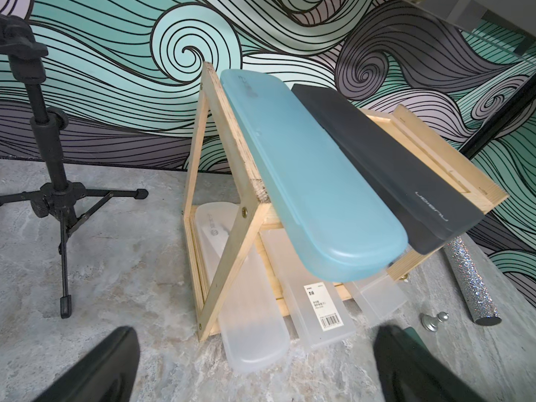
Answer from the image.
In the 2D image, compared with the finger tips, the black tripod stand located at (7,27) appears higher.
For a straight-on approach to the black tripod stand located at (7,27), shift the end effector 17.3 cm left and 10.8 cm up.
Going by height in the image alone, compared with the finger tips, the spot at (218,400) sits lower.
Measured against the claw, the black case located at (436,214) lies right.
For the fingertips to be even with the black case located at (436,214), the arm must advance 10.5 cm.
